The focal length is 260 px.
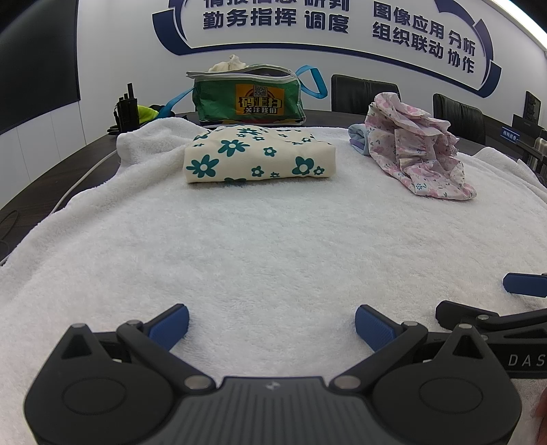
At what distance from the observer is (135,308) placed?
0.495 feet

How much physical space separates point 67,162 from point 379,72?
2.695m

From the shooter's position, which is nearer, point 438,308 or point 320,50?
point 438,308

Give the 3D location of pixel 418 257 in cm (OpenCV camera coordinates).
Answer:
(12.5, 1.0, 19.5)

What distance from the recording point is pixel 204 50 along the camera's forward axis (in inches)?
74.99

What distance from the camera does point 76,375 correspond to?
4.7cm

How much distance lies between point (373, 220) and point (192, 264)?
175 millimetres

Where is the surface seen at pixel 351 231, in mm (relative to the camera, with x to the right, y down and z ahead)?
(70, -14, 224)

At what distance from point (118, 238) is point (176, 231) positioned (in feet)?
0.201

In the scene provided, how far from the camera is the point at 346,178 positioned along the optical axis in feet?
1.054

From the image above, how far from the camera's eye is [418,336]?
7.9cm

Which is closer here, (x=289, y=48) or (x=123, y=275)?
(x=123, y=275)

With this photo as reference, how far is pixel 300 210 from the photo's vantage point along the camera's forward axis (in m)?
0.251

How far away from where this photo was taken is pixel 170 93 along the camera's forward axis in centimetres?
215.4

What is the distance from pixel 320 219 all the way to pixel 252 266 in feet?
0.295

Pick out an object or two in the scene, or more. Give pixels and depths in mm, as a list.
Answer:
- folded green-flower garment (256, 154): 276 mm

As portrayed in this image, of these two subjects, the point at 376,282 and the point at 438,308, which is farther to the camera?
the point at 376,282

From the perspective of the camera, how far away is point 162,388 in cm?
5.3
